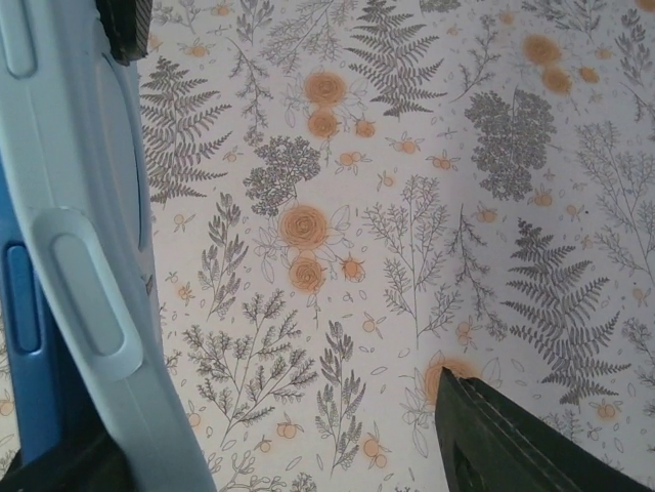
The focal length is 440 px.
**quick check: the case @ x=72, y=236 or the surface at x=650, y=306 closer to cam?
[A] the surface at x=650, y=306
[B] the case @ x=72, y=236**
B

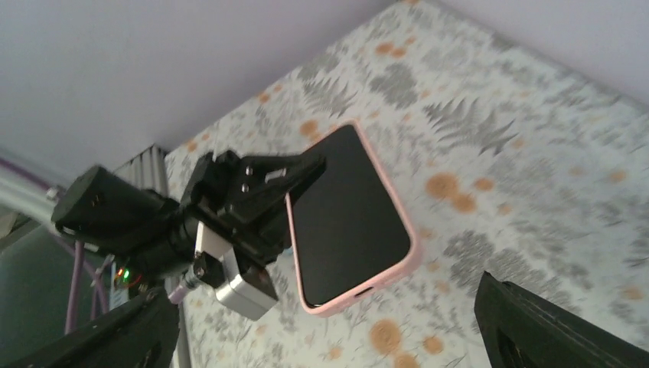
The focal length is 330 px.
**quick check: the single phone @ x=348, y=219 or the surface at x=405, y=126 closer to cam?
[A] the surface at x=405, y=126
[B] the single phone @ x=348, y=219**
B

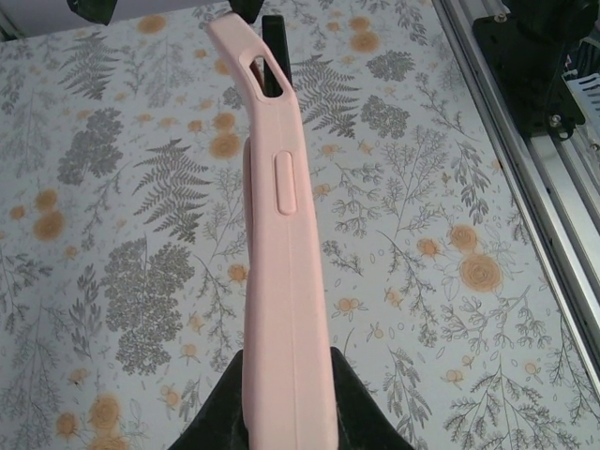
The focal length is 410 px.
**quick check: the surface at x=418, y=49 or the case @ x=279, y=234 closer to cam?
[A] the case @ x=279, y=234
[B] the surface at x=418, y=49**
A

